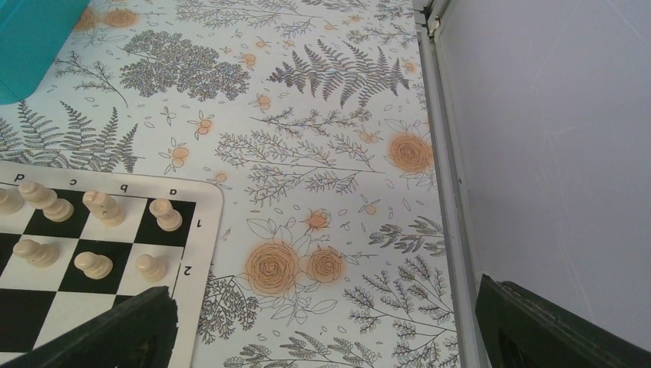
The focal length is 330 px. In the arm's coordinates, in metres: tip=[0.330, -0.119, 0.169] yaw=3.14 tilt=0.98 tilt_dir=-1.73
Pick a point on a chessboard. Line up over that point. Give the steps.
Chessboard: pixel (51, 297)
Going straight down, the gripper lands at: (288, 345)
Offset right in the image ≈ -0.160 m
Offset up in the image ≈ 0.026 m
Image right, in the arm's axes = (cos(yaw), sin(yaw)) = (cos(3.14), sin(3.14)) = (-1.000, 0.002)
Image up, in the arm's axes = (-sin(yaw), cos(yaw)) = (-0.002, -1.000)
Move = offset right * image right + offset up * image up = -0.160 * (-1.000, 0.002) + 0.026 * (-0.002, -1.000) = (0.160, -0.026) m
Goal = tip + move = (0.330, -0.119) + (0.160, -0.026) = (0.490, -0.145) m
Distance to move = sqrt(0.160^2 + (-0.026)^2) = 0.162 m
Lined up already (within 0.02 m)? 0.162 >= 0.02, so no
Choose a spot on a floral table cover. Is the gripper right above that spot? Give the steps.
Floral table cover: pixel (254, 96)
Going straight down, the gripper lands at: (288, 345)
Offset right in the image ≈ -0.048 m
Offset up in the image ≈ 0.222 m
Image right, in the arm's axes = (cos(yaw), sin(yaw)) = (cos(3.14), sin(3.14)) = (-1.000, 0.002)
Image up, in the arm's axes = (-sin(yaw), cos(yaw)) = (-0.002, -1.000)
Move = offset right * image right + offset up * image up = -0.048 * (-1.000, 0.002) + 0.222 * (-0.002, -1.000) = (0.048, -0.222) m
Goal = tip + move = (0.330, -0.119) + (0.048, -0.222) = (0.378, -0.341) m
Distance to move = sqrt(0.048^2 + (-0.222)^2) = 0.227 m
Lined up (within 0.02 m)? 0.227 >= 0.02, so no
